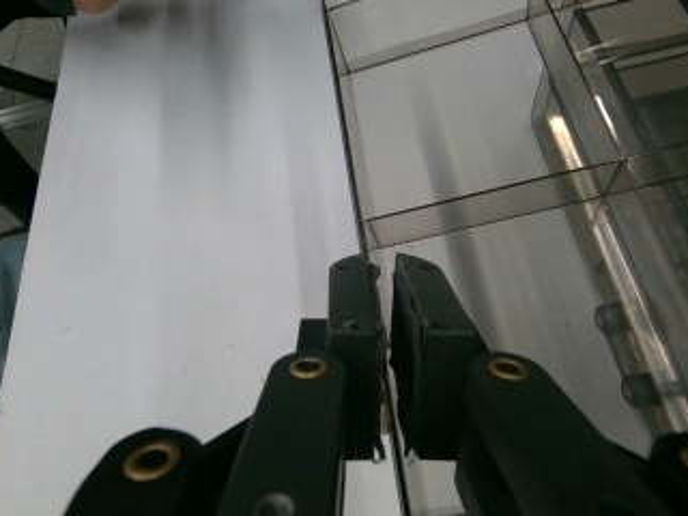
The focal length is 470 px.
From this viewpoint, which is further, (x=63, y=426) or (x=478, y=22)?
(x=478, y=22)

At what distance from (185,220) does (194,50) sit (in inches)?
5.07

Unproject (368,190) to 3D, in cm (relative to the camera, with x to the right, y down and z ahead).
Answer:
(1.2, -3.3, 22.8)

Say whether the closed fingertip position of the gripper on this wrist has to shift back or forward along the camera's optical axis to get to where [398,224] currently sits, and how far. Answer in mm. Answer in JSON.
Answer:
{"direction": "forward", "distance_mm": 100}

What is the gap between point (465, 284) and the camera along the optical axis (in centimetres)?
20.1

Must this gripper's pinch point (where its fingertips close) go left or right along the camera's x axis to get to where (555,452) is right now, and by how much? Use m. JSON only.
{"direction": "right", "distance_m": 0.018}

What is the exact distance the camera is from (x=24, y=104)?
136.1cm

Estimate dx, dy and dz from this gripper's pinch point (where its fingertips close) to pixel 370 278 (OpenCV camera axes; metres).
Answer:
(-0.001, -0.002, -0.019)

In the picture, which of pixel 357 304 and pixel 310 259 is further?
pixel 310 259

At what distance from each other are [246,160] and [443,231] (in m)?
0.114

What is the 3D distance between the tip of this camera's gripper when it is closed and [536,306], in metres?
0.108

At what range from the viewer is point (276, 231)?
0.231m

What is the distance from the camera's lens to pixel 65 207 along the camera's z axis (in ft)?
0.862

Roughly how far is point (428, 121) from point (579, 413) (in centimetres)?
20.4

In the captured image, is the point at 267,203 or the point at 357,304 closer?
the point at 357,304

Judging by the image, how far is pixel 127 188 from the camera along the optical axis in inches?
10.25

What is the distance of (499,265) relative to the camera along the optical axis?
20.2 cm

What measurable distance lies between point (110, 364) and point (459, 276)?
0.542ft

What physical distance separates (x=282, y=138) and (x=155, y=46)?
13.2 cm

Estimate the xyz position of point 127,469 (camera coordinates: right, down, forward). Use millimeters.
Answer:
(-24, 24, 52)

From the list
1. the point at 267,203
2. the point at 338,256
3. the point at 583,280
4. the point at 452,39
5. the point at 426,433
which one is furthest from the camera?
the point at 452,39

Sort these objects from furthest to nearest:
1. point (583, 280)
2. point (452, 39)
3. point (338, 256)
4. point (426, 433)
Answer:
point (452, 39) > point (338, 256) > point (583, 280) > point (426, 433)

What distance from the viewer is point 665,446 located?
55mm

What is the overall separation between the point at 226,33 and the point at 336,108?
4.28 inches

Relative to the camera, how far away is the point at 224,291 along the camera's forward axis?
0.222m

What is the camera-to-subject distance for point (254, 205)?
24.0 cm

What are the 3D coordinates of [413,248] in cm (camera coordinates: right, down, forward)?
(3.2, -0.4, 21.4)
